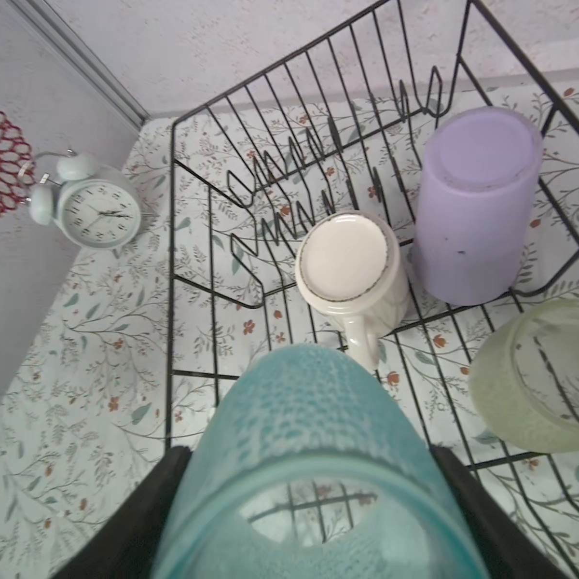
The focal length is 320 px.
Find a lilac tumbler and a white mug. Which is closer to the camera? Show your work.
Lilac tumbler: pixel (483, 155), depth ≈ 18.0 cm
White mug: pixel (351, 278), depth ≈ 23.6 cm
Compare the depths: 18.0 < 23.6
Closer: lilac tumbler
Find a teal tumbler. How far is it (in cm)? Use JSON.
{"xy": [312, 493], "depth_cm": 6.0}
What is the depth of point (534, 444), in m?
0.180
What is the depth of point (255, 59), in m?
0.495
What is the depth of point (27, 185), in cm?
55.2
